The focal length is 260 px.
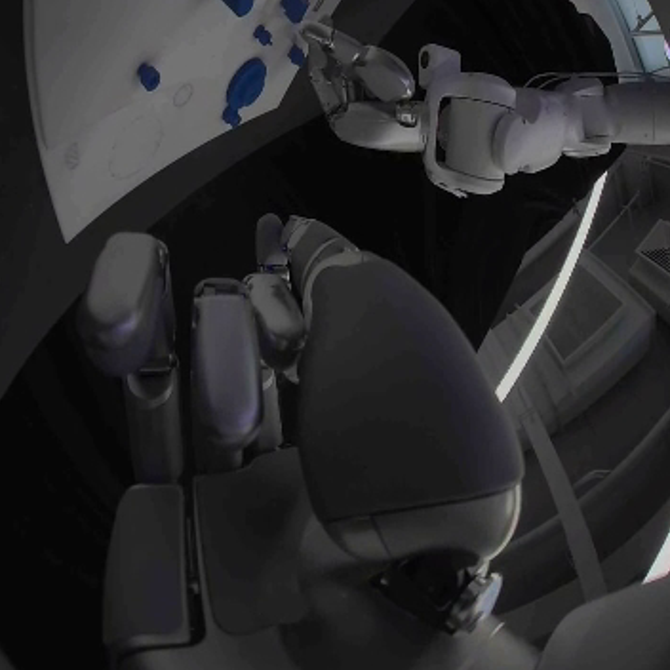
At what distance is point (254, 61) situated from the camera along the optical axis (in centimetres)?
21.2

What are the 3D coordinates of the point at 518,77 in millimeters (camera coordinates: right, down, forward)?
(920, -956, 791)

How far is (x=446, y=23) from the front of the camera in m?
0.66

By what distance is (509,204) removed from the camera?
100.1 cm

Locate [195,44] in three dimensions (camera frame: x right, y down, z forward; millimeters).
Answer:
(-106, -174, 123)

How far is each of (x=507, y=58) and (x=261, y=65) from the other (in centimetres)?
131.8

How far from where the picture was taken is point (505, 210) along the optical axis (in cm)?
100.9

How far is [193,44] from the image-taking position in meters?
0.12

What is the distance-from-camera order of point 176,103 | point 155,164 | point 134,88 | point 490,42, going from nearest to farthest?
point 134,88 → point 176,103 → point 155,164 → point 490,42

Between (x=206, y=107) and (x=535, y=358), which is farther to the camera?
(x=535, y=358)

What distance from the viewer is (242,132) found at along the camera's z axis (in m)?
0.35

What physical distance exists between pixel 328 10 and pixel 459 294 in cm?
106.8

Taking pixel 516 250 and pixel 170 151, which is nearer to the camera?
pixel 170 151

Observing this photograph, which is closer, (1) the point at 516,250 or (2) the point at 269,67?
(2) the point at 269,67

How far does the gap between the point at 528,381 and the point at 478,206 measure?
1.54 m

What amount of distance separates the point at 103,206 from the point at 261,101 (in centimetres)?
26.8

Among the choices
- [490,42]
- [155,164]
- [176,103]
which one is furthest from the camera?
[490,42]

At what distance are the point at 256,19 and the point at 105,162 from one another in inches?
6.99

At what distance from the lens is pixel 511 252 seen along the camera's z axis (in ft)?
3.71

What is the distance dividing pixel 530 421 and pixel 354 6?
7.033 ft

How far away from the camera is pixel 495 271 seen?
114.0 centimetres

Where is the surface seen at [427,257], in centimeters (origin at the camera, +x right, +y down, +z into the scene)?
(37.2, -23.9, 97.0)

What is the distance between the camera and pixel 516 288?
2713mm
